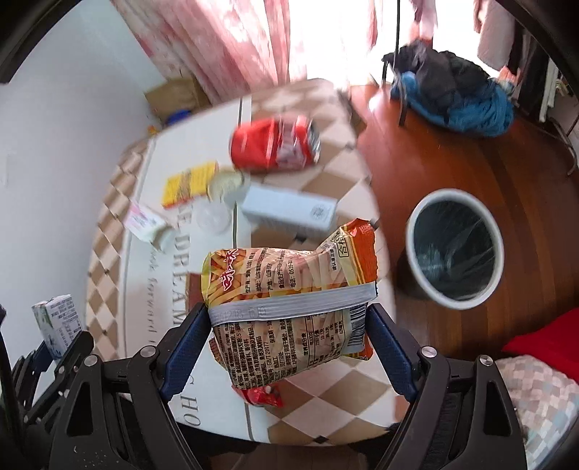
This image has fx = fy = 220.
the spot at pixel (334, 137) distance from lens - 28.9cm.
d(the spot at pixel (343, 173), the spot at pixel (263, 165)) - 10.0cm.
Euclidean distance the spot at pixel (447, 247) to the spot at pixel (160, 191) - 72.1cm.
range to the spot at pixel (343, 173) - 26.7cm.
the spot at pixel (164, 231) depth value - 30.7cm.
the spot at pixel (447, 247) camera range - 52.7cm.
viewer distance to the spot at pixel (188, 125) - 39.3cm.
viewer distance to the spot at pixel (160, 191) - 34.5cm.
